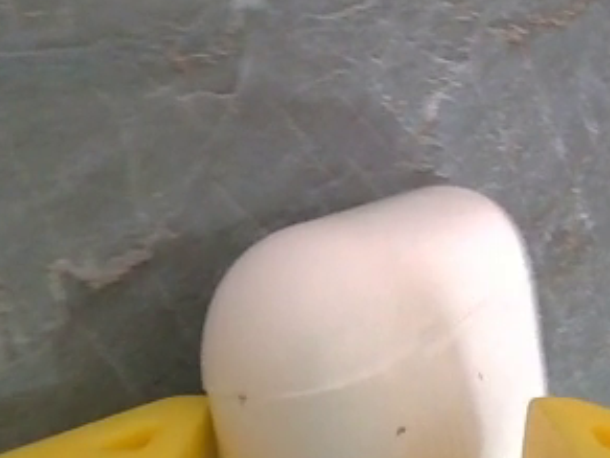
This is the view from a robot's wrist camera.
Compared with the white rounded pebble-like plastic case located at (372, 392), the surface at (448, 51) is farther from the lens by 0.056 meters.
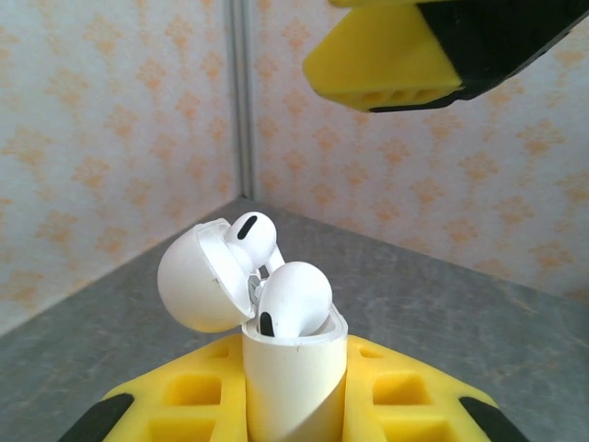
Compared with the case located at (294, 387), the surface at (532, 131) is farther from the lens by 0.467 meters.
